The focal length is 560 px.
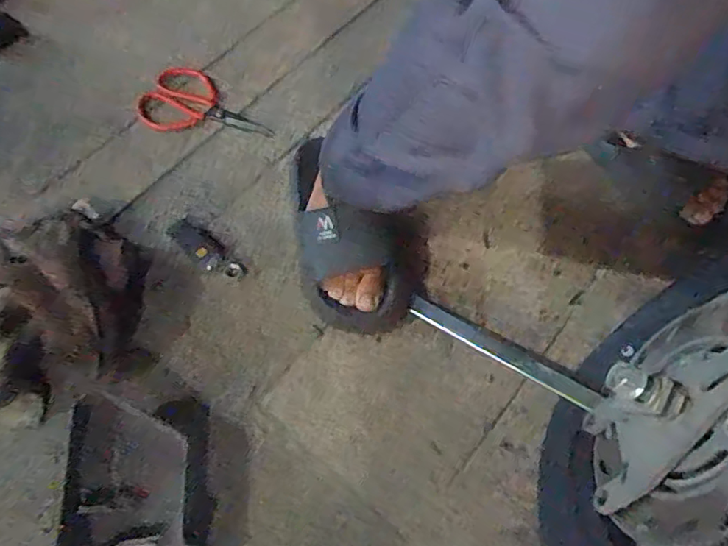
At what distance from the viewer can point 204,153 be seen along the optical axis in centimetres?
72.0

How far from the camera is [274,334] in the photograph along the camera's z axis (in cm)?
61.8

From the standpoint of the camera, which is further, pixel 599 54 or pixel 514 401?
pixel 514 401

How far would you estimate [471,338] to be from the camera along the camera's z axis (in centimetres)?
61.7

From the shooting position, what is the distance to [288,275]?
652 mm

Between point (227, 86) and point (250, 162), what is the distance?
137 millimetres

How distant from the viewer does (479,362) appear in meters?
0.606

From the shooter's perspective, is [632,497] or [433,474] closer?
[632,497]

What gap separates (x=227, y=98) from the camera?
0.759m

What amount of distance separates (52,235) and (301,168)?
29.6cm

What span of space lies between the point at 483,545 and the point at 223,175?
1.680 feet

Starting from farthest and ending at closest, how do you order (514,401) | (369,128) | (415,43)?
1. (514,401)
2. (369,128)
3. (415,43)

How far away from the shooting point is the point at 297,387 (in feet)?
1.936

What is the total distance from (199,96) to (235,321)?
0.345 meters

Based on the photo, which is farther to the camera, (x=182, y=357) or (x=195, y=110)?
(x=195, y=110)

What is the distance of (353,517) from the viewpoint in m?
0.542

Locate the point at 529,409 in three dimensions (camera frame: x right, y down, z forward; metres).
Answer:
(0.171, 0.141, 0.581)

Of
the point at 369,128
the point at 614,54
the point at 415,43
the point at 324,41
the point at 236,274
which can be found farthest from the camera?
the point at 324,41

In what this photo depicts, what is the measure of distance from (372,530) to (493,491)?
12.4cm

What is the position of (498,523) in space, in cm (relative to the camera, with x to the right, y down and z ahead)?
(12.8, 23.8, 53.4)

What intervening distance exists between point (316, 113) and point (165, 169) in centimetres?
21.4

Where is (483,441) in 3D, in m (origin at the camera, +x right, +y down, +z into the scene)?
(0.122, 0.171, 0.571)

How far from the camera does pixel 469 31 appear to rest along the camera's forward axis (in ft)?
1.079
